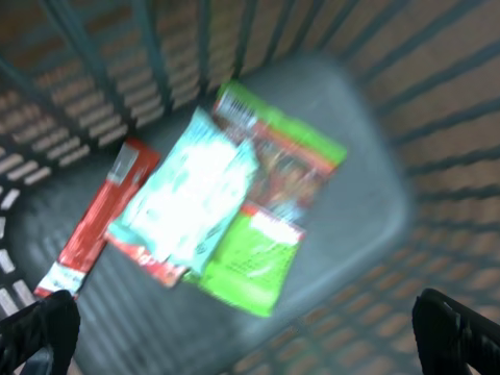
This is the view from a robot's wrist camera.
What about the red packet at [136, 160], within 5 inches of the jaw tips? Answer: No
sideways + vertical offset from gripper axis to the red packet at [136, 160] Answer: 3.9 inches left, then 1.6 inches down
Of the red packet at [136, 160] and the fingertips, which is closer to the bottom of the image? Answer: The fingertips
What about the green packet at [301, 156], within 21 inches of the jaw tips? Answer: Yes
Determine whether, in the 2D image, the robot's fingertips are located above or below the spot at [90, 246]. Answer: Below
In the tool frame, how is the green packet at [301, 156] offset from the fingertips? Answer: 2.0 inches right, then 1.7 inches down, then 9.2 inches forward
